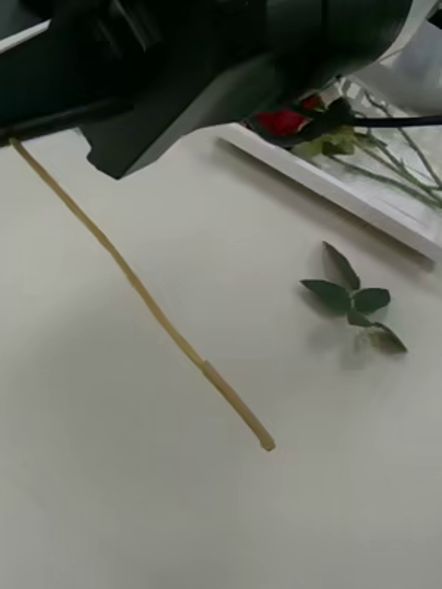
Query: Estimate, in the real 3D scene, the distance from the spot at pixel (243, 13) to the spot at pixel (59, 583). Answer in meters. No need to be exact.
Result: roughly 0.34 meters
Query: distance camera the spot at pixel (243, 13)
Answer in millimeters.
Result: roughly 181 millimeters
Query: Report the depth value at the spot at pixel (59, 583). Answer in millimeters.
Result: roughly 355 millimeters
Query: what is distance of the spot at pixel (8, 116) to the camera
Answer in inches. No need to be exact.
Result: roughly 7 inches
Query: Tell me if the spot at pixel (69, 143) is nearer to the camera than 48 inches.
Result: yes
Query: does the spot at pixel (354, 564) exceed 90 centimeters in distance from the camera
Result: no
